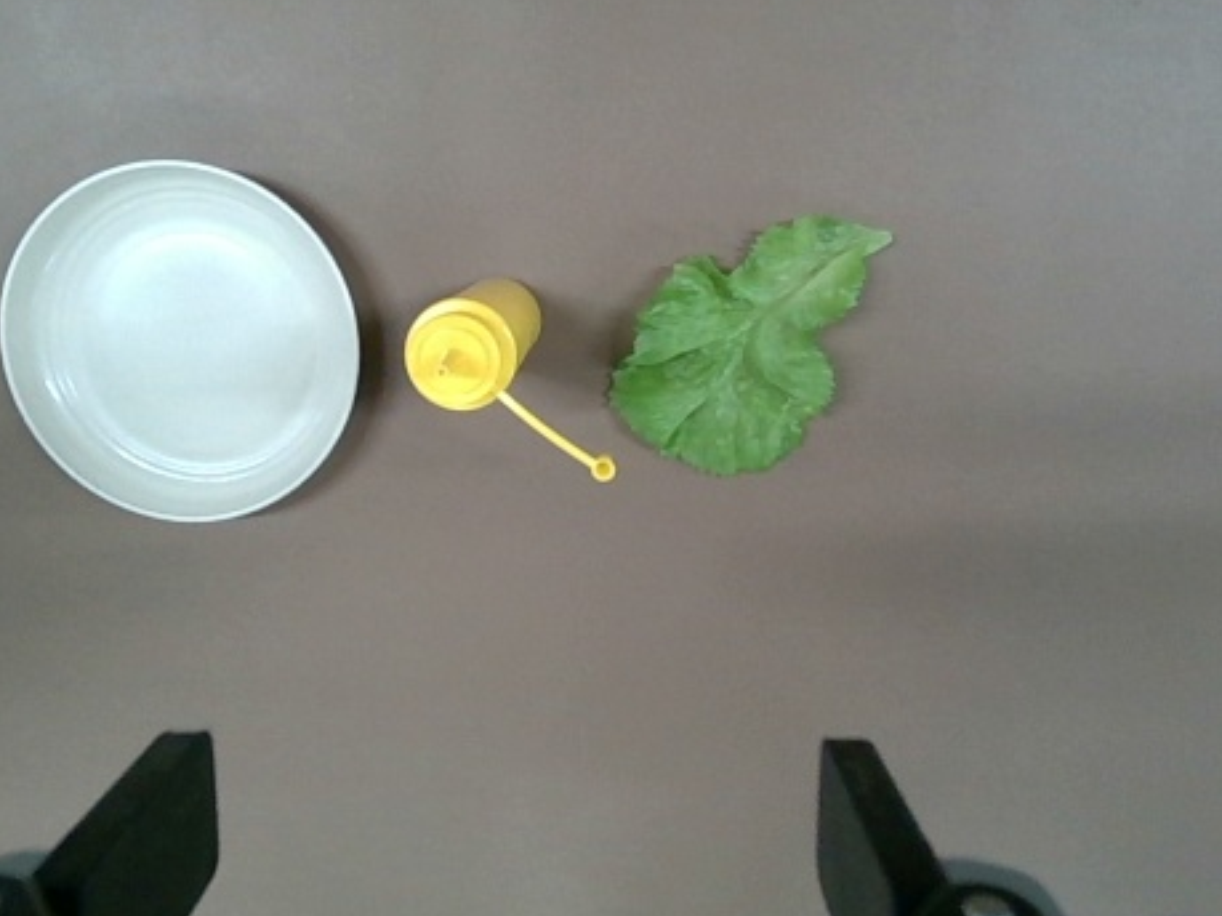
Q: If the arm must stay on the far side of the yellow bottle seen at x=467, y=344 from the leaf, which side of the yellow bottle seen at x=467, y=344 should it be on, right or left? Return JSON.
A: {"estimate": "left"}
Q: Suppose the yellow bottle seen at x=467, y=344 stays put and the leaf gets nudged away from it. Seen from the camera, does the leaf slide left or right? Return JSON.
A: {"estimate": "right"}
